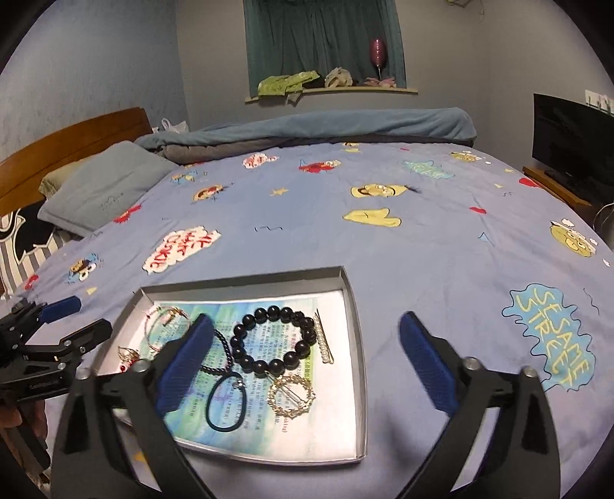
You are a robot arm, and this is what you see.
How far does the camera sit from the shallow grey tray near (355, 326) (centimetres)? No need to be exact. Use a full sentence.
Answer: Along the camera's viewing axis, the shallow grey tray near (355, 326) is 19 centimetres out.
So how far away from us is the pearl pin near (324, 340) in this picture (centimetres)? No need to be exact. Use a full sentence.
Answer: The range from the camera to the pearl pin near (324, 340) is 21 centimetres.
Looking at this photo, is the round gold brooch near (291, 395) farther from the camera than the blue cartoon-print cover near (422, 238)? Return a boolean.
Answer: false
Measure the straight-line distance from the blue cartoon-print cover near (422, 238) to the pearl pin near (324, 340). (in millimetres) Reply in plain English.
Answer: Straight-line distance, the blue cartoon-print cover near (422, 238) to the pearl pin near (324, 340): 220 millimetres.
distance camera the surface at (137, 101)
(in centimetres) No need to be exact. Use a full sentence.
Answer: Seen from the camera, the surface at (137, 101) lies at a depth of 120 centimetres.
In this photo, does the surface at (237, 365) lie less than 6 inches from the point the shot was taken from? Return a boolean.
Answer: false
